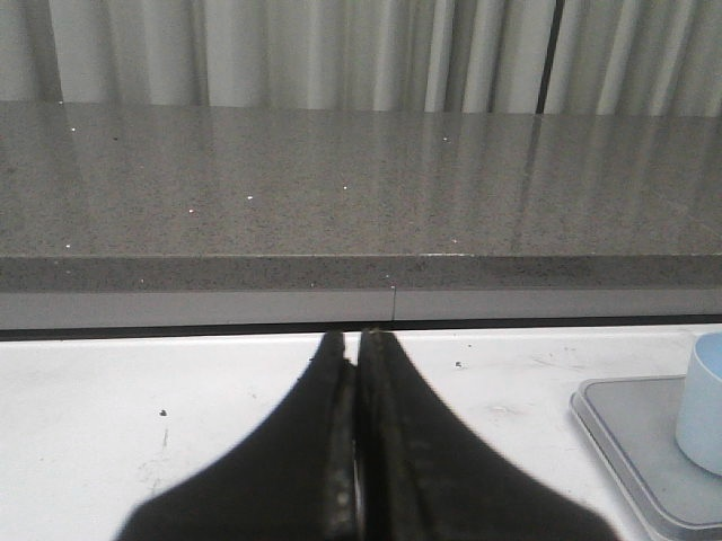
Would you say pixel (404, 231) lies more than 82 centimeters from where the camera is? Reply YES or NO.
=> NO.
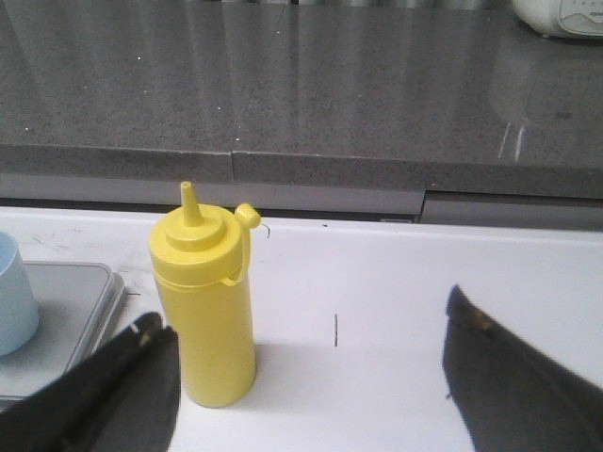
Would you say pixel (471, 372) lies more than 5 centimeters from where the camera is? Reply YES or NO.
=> YES.
